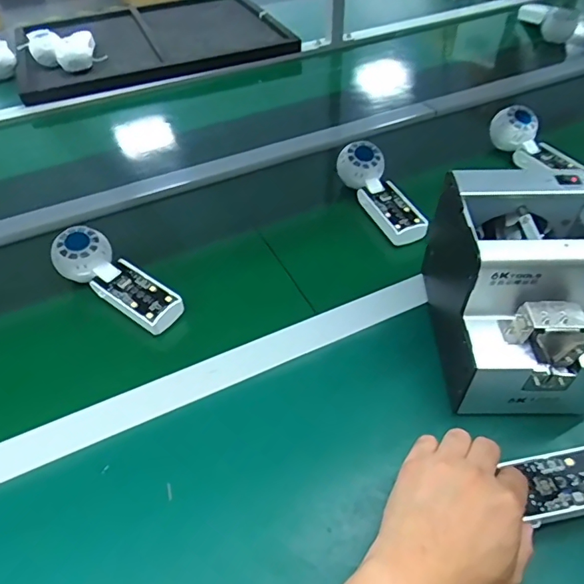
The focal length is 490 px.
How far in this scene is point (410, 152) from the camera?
945mm

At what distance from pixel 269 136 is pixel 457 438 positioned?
35.08 inches

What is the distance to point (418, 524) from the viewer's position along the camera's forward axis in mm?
310

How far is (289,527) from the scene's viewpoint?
0.390m

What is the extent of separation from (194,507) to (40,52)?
3.049ft

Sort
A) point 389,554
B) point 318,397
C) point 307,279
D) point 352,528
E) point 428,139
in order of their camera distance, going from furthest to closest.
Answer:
1. point 428,139
2. point 307,279
3. point 318,397
4. point 352,528
5. point 389,554

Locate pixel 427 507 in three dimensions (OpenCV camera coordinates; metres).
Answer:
(0.087, 0.138, 0.314)

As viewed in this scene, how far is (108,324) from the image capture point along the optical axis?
0.579 m

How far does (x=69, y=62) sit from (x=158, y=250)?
45.1 cm

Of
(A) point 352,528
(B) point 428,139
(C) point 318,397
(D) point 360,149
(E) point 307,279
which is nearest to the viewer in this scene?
(A) point 352,528

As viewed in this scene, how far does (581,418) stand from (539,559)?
0.136 m

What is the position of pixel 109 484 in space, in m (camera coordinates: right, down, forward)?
(-0.154, 0.162, 0.410)

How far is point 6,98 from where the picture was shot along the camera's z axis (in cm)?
100.4

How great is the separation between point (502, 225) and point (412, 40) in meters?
1.132

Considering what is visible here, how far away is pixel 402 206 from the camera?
628 millimetres

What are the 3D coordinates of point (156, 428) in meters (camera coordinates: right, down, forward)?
(-0.120, 0.121, 0.431)

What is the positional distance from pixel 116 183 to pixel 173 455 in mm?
645

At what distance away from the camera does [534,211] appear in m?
0.445

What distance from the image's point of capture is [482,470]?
0.328 metres

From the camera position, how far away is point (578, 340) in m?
0.387

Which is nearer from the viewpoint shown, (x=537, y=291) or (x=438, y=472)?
(x=438, y=472)

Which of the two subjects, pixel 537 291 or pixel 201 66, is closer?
pixel 537 291

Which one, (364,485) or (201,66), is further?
(201,66)
